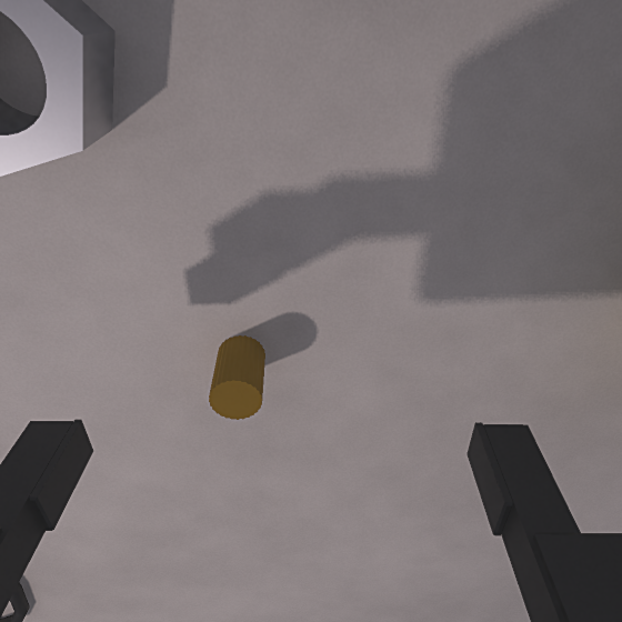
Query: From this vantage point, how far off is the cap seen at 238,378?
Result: 13.7 centimeters.
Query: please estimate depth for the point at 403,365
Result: 16.5 centimeters.
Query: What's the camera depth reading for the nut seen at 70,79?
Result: 9.4 centimeters.
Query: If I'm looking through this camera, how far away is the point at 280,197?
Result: 13.0 centimeters.
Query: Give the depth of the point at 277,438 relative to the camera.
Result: 18.2 centimeters.
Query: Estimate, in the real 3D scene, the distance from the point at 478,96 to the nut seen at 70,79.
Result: 9.3 centimeters.
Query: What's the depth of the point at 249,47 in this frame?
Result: 11.0 centimeters.
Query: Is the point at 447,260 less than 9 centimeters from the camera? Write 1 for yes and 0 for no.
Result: 0
